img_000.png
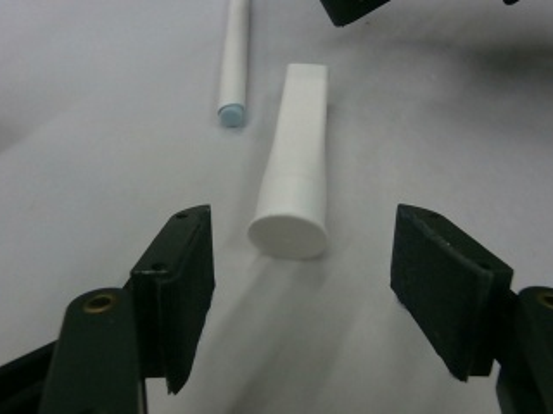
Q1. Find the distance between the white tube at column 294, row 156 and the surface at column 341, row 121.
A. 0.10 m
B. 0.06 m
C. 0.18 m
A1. B. 0.06 m

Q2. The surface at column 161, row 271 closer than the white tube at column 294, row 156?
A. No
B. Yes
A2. B. Yes

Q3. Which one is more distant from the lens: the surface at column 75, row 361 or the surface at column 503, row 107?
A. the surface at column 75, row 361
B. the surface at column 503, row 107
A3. B. the surface at column 503, row 107

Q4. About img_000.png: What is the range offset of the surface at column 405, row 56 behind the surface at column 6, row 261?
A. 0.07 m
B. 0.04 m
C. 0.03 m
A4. A. 0.07 m

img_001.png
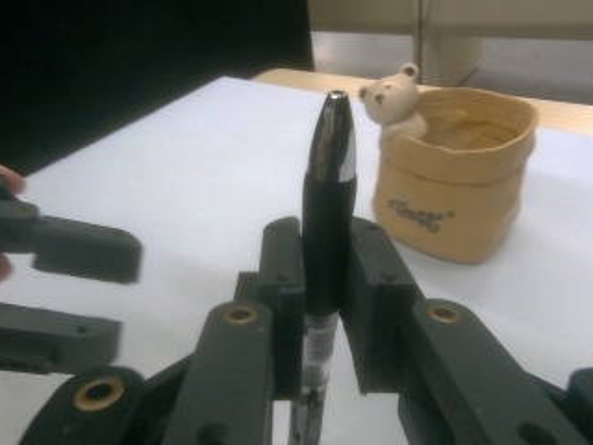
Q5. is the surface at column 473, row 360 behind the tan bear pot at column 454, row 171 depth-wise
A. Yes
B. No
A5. B. No

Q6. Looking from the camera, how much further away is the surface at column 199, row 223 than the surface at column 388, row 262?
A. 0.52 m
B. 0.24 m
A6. B. 0.24 m

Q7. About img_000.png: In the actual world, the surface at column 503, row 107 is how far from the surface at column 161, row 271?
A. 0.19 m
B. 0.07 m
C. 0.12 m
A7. A. 0.19 m

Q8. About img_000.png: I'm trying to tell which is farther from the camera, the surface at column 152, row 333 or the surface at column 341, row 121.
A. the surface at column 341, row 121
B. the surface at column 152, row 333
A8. A. the surface at column 341, row 121

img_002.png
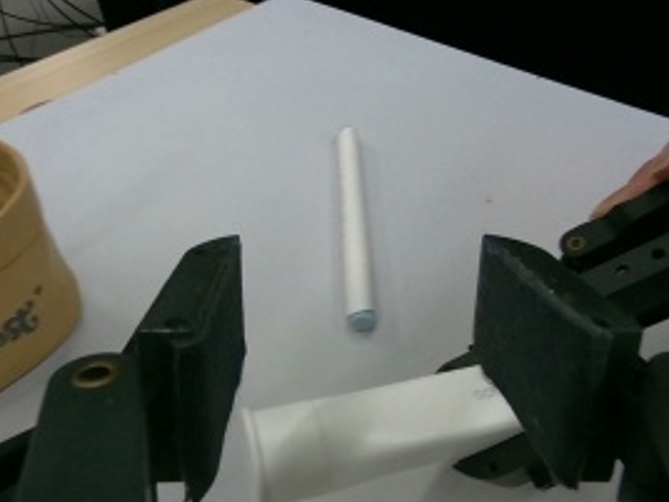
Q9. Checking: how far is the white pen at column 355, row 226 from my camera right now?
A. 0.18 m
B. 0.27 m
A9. B. 0.27 m

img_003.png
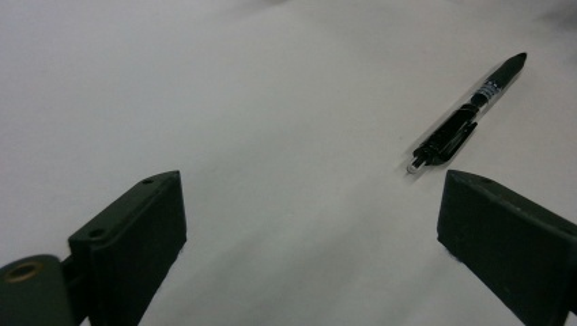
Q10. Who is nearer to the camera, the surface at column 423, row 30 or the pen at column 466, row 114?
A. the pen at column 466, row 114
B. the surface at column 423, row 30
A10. A. the pen at column 466, row 114

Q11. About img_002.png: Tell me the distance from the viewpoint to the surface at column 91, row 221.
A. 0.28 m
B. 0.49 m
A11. A. 0.28 m

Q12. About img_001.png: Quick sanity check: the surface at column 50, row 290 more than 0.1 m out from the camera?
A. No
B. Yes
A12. B. Yes

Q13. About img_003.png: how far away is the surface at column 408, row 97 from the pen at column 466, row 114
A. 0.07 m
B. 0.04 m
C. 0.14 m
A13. B. 0.04 m

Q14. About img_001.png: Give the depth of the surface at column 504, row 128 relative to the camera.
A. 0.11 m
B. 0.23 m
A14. B. 0.23 m

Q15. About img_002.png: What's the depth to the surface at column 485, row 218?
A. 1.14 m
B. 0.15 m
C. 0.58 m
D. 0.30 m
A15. D. 0.30 m

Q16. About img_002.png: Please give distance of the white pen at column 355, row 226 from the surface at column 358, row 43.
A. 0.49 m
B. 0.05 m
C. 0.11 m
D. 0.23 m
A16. D. 0.23 m

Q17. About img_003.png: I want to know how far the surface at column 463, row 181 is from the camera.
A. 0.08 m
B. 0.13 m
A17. A. 0.08 m

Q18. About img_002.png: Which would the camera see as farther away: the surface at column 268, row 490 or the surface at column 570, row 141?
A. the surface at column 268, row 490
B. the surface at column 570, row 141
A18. B. the surface at column 570, row 141

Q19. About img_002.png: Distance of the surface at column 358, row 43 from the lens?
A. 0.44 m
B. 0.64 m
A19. A. 0.44 m

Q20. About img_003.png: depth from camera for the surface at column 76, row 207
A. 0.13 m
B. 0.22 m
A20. A. 0.13 m

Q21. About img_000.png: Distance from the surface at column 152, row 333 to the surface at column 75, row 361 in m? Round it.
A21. 0.02 m.

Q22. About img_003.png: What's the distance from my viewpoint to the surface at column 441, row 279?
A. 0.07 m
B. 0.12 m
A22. B. 0.12 m

